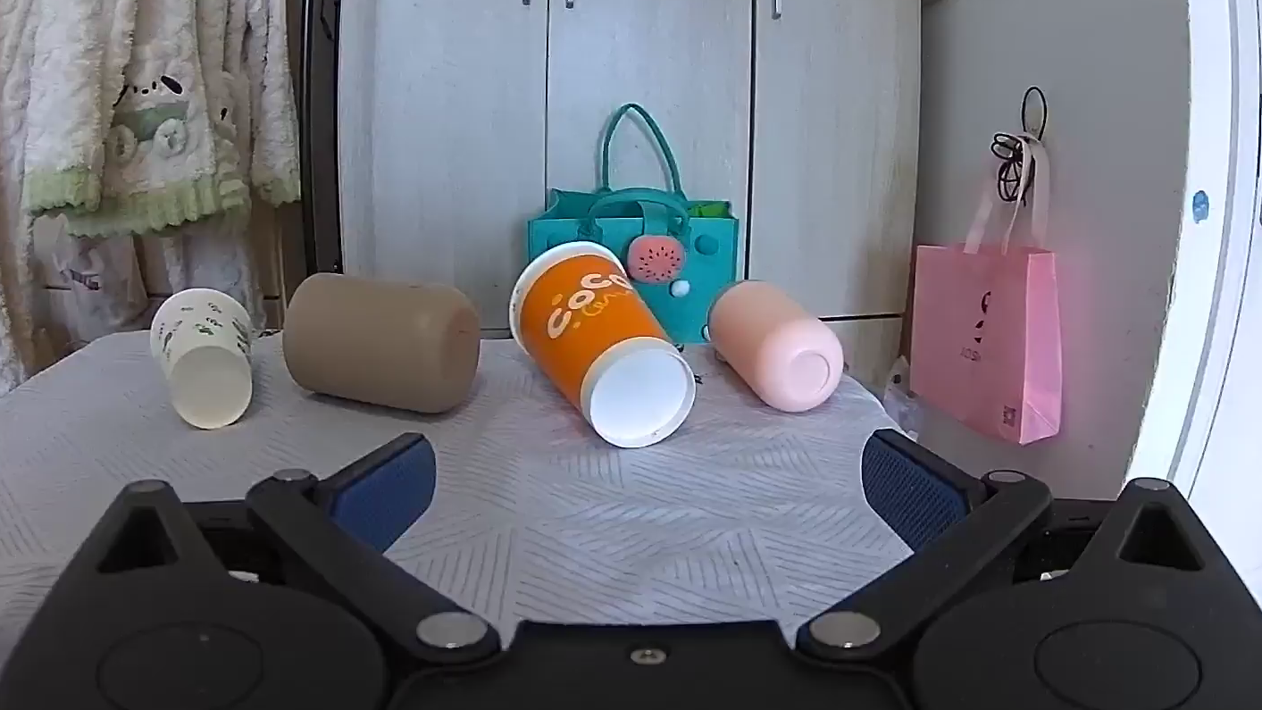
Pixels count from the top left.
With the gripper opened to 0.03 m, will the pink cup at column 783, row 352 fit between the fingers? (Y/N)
N.
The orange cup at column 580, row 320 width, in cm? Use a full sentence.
A grasp on the orange cup at column 580, row 320 requires a jaw opening of about 6.7 cm.
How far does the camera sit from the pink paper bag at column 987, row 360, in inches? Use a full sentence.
The camera sees the pink paper bag at column 987, row 360 at a depth of 33.8 in.
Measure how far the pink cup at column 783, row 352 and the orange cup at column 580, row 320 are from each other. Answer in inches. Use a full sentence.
distance from the pink cup at column 783, row 352 to the orange cup at column 580, row 320 is roughly 4.6 in
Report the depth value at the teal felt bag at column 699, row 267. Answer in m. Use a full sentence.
In this image, the depth of the teal felt bag at column 699, row 267 is roughly 0.930 m.
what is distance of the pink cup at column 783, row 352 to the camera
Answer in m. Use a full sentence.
The range from the camera to the pink cup at column 783, row 352 is 0.375 m.
